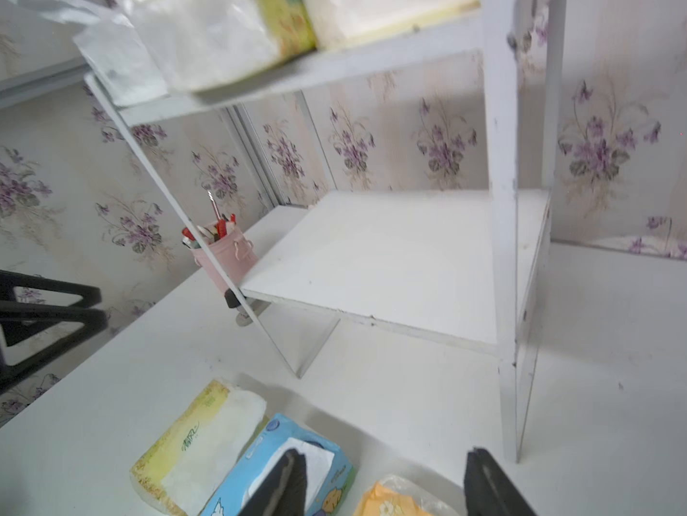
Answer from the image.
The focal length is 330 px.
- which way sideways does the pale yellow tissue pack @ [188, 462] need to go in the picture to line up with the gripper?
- Right
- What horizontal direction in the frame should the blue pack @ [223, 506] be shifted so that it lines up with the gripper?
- Right
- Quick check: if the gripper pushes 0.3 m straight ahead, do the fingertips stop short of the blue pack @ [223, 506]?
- No
